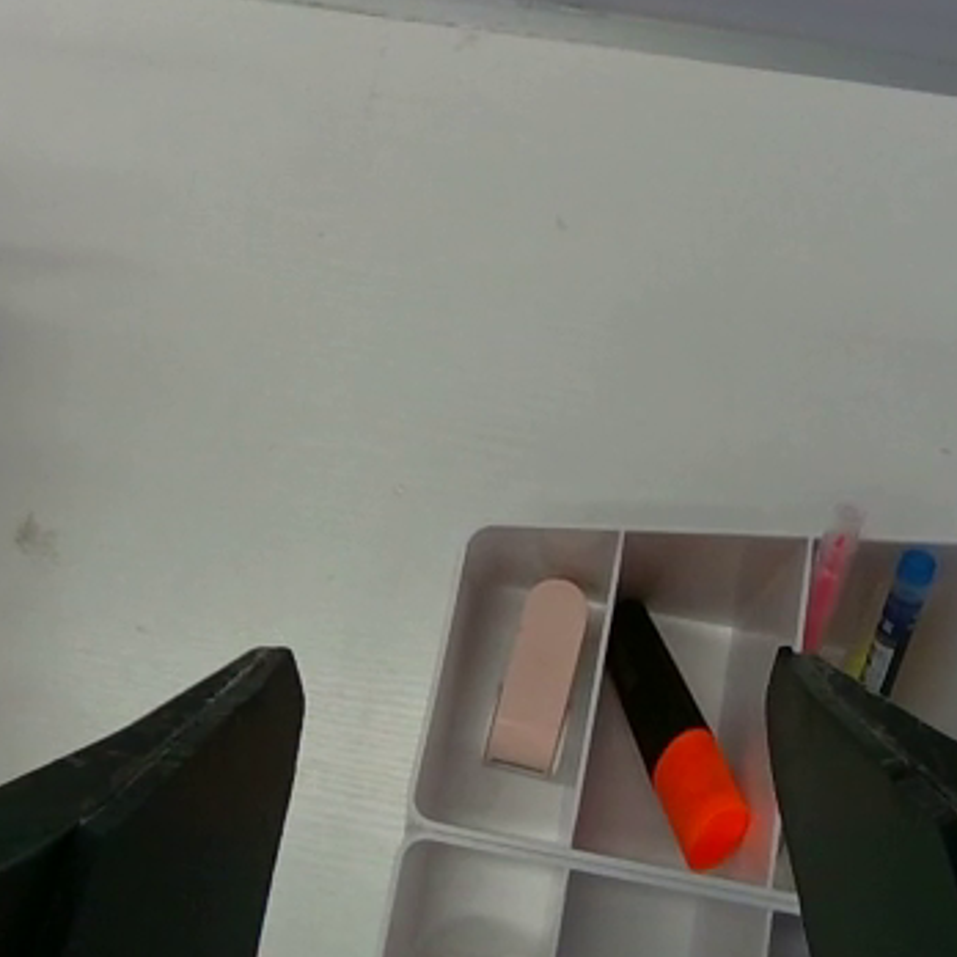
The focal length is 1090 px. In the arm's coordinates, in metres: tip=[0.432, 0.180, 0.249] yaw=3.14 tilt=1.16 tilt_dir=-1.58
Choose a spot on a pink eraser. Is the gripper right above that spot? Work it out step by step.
Pink eraser: at (551, 631)
Spot straight below the gripper: (530, 793)
Error right in the image: about 0.007 m
Error up in the image: about 0.050 m
Image right, in the arm's axes = (cos(yaw), sin(yaw)) = (cos(3.14), sin(3.14)) = (-1.000, 0.002)
Image up, in the arm's axes = (-sin(yaw), cos(yaw)) = (-0.002, -1.000)
Move = error right * image right + error up * image up = 0.007 * (-1.000, 0.002) + 0.050 * (-0.002, -1.000) = (-0.007, -0.050) m
Target = tip + move = (0.432, 0.180) + (-0.007, -0.050) = (0.425, 0.130) m
Length of the move = sqrt((-0.007)^2 + (-0.050)^2) = 0.050 m
Lined up (within 0.02 m)? 0.050 >= 0.02, so no
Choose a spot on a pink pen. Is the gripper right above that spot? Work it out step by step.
Pink pen: at (840, 543)
Spot straight below the gripper: (530, 793)
Error right in the image: about 0.082 m
Error up in the image: about 0.057 m
Image right, in the arm's axes = (cos(yaw), sin(yaw)) = (cos(3.14), sin(3.14)) = (-1.000, 0.002)
Image up, in the arm's axes = (-sin(yaw), cos(yaw)) = (-0.002, -1.000)
Move = error right * image right + error up * image up = 0.082 * (-1.000, 0.002) + 0.057 * (-0.002, -1.000) = (-0.082, -0.057) m
Target = tip + move = (0.432, 0.180) + (-0.082, -0.057) = (0.350, 0.123) m
Length of the move = sqrt((-0.082)^2 + (-0.057)^2) = 0.100 m
Lined up (within 0.02 m)? 0.100 >= 0.02, so no
